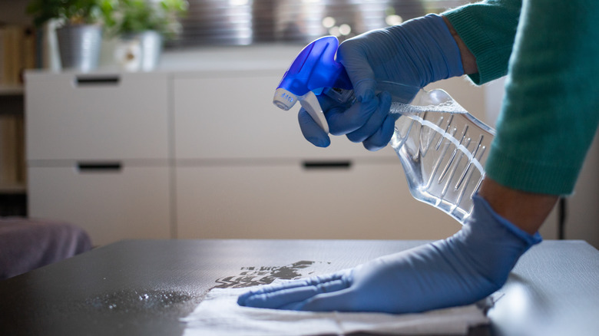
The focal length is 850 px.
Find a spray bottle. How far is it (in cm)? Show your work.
Pixel: (416, 134)
Edge pixels: (293, 60), (482, 177)
Size in the image = √((482 - 293)² + (177 - 60)²) = 222 px
Actual size ≈ 19.0 cm
Depth = focal length × actual size / size in the image = 850 × 19.0 / 222 = 72.7 cm
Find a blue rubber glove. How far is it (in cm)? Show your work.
Pixel: (412, 274)
Edge pixels: (239, 304), (539, 242)
Size in the image = √((539 - 239)² + (304 - 242)²) = 306 px
Actual size ≈ 20.2 cm
Depth = focal length × actual size / size in the image = 850 × 20.2 / 306 = 56.1 cm
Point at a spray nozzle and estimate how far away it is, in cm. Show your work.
Pixel: (312, 78)
Edge pixels: (286, 110), (336, 37)
Size in the image = √((336 - 286)² + (110 - 37)²) = 88 px
Actual size ≈ 6.8 cm
Depth = focal length × actual size / size in the image = 850 × 6.8 / 88 = 65.7 cm
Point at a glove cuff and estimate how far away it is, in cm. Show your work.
Pixel: (435, 47)
Edge pixels: (418, 18), (451, 76)
Size in the image = √((451 - 418)² + (76 - 18)²) = 67 px
Actual size ≈ 5.9 cm
Depth = focal length × actual size / size in the image = 850 × 5.9 / 67 = 74.9 cm
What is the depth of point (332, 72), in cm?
67.7
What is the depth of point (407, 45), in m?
0.73
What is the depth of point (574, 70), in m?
0.54
